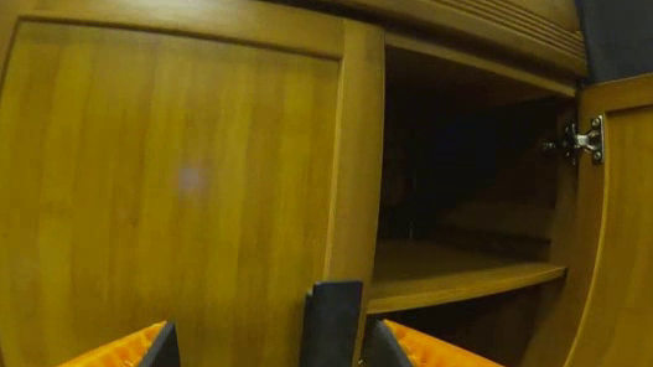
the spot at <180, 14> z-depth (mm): 192
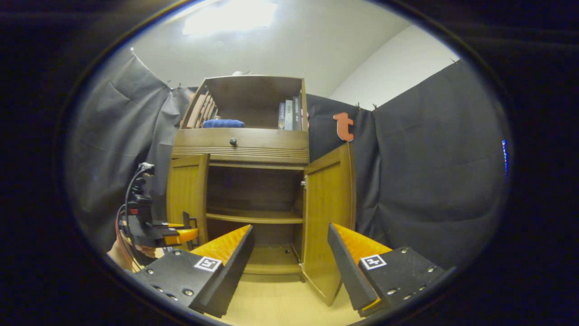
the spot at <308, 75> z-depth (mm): 2036
